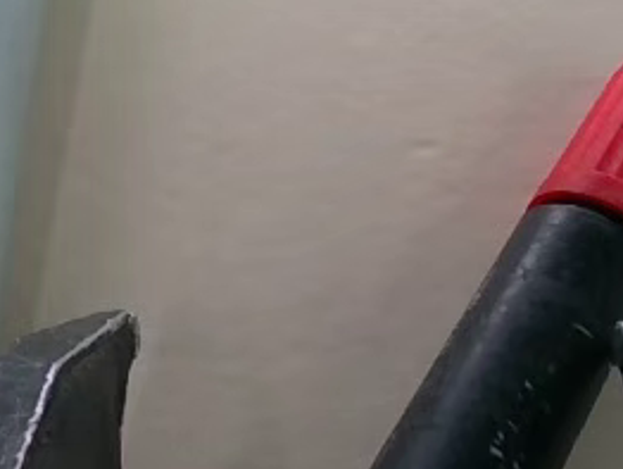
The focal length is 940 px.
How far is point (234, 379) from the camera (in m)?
0.12
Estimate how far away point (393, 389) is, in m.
0.12
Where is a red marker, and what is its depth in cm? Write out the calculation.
Position in the image: (507, 389)
Edges: (429, 374), (564, 454)
Apparent size = √((564 − 429)² + (454 − 374)²) = 157 px
Physical size ≈ 1.8 cm
Depth = focal length × physical size ÷ apparent size = 940 × 1.8 ÷ 157 = 10.8 cm
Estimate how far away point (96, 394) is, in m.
0.09
